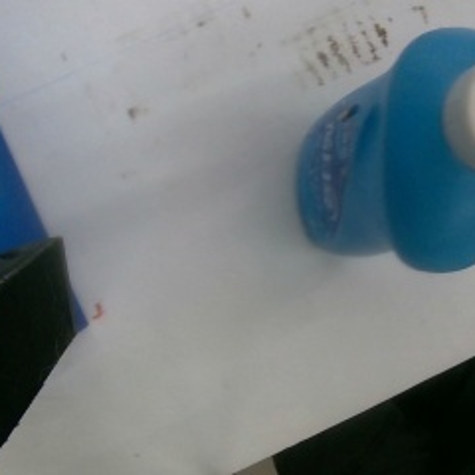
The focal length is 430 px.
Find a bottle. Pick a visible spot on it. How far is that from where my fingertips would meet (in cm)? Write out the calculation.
Where the fingertips would meet: pixel (276, 266), depth ≈ 11.4 cm
Bottle: pixel (424, 153), depth ≈ 13.3 cm
Forward = object depth − fingertip depth = 13.3 − 11.4 = 1.9 cm
Right of the fingertips ≈ 4.8 cm
Down from the fingertips ≈ -3.4 cm
Straight-line distance = √(forward² + right² + down²) = √(1.9² + 4.8² + (-3.4)²) = 6.2 cm
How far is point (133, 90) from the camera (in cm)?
28.8
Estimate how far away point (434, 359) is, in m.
0.309
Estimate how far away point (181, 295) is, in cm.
29.5
